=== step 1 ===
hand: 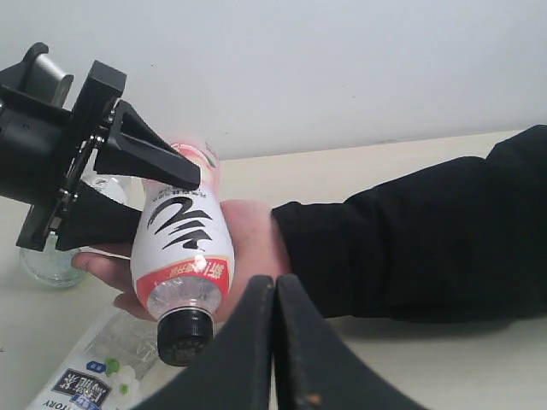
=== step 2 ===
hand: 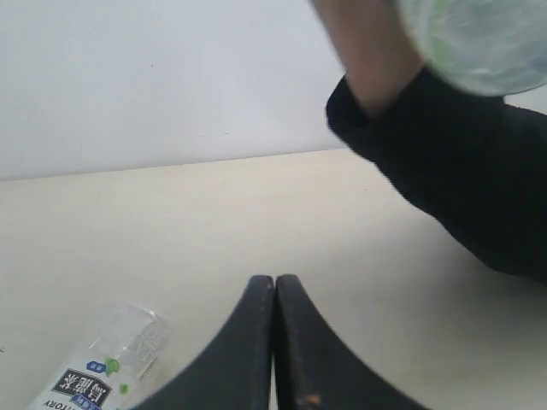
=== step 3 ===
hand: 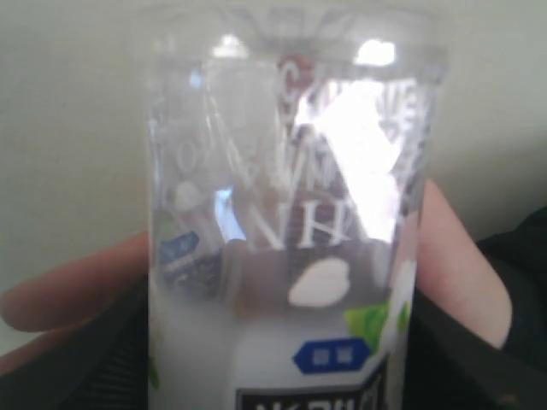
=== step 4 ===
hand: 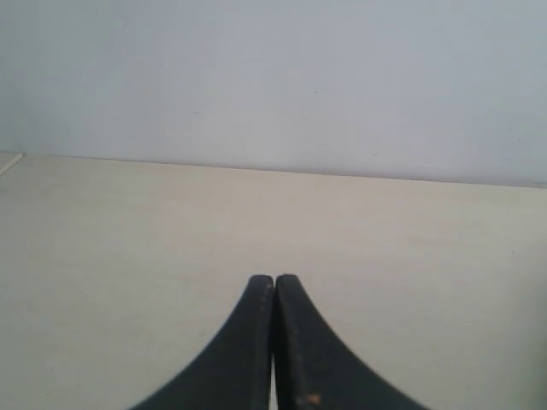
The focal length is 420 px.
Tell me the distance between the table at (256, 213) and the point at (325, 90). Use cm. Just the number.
23.0

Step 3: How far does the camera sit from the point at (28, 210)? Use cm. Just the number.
20.6

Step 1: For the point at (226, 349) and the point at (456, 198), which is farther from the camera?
point at (456, 198)

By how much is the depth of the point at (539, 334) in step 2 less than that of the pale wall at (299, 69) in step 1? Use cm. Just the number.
29.3

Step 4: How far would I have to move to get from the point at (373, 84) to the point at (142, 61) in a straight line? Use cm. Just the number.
38.1

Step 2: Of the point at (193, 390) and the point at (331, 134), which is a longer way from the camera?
point at (331, 134)

